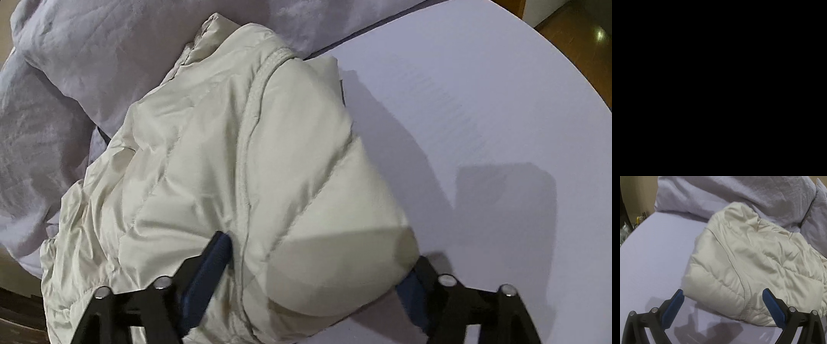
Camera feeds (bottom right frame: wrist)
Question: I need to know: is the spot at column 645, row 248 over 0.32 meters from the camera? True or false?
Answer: false

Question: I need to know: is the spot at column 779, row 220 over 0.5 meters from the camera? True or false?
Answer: false

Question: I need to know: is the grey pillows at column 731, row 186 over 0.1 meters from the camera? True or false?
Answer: true

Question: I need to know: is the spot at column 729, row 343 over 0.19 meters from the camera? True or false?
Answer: false

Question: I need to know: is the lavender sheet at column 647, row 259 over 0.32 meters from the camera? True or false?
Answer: false

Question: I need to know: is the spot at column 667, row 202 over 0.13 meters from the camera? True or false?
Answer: true

